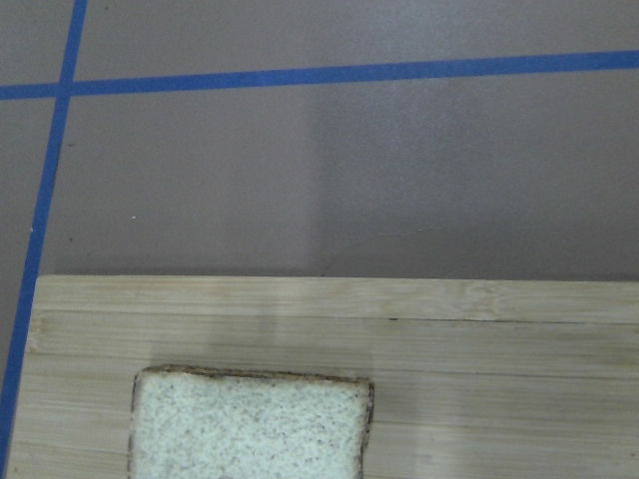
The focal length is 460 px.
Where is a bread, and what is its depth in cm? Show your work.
Pixel: (203, 423)
Edges: (132, 422), (369, 422)
Apparent size = 369 − 132 = 237 px
Real size ≈ 11.0 cm
Distance = focal length × real size ÷ apparent size = 460 × 11.0 ÷ 237 = 21.4 cm
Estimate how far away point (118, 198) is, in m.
0.276
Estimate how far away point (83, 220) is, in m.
0.277
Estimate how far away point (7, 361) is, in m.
0.266
